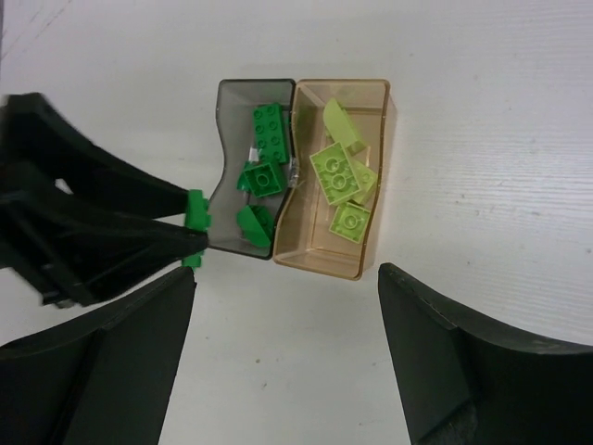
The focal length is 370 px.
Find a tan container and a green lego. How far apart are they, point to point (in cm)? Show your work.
Tan container: pixel (306, 245), depth ~ 37.8 cm
Green lego: pixel (350, 220), depth ~ 33.9 cm
Offset across the image ~ 4.7 cm
Depth offset = 37.8 - 33.9 = 3.9 cm
Total distance = sqrt(offset across the image**2 + depth offset**2) = sqrt(4.7**2 + 3.9**2) = 6.1 cm
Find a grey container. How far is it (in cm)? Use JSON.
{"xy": [239, 95], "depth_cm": 36.4}
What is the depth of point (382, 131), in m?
0.29
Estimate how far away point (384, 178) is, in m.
0.34
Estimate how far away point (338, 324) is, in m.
0.37
